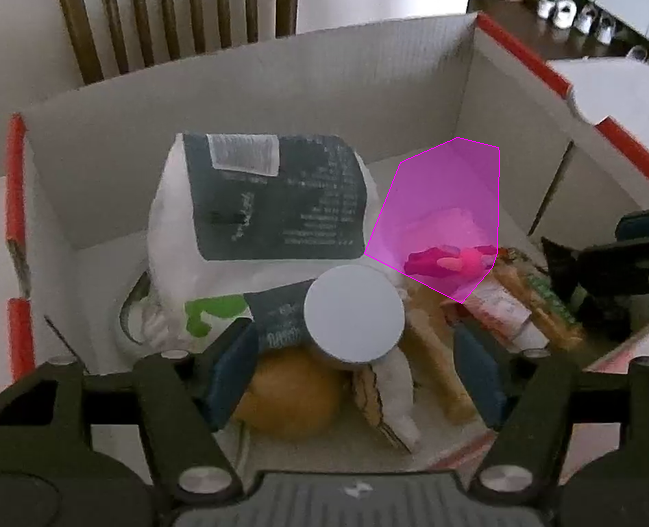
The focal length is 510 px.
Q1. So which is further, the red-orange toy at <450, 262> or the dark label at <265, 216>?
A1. The red-orange toy lies farther out.

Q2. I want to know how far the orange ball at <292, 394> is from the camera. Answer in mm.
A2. Its depth is about 204 millimetres.

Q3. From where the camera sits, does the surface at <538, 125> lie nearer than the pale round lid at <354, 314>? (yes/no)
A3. No.

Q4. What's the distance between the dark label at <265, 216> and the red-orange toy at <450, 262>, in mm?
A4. Roughly 93 millimetres.

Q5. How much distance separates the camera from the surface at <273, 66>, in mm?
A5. I'd say 260 millimetres.

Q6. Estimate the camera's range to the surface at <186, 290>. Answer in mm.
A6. 173 millimetres.

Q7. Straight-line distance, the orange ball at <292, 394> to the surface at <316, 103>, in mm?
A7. I get 169 millimetres.

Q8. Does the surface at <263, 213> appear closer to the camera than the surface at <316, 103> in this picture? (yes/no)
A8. Yes.

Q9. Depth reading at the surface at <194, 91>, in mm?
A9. Roughly 251 millimetres from the viewpoint.

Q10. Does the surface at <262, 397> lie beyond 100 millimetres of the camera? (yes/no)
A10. Yes.

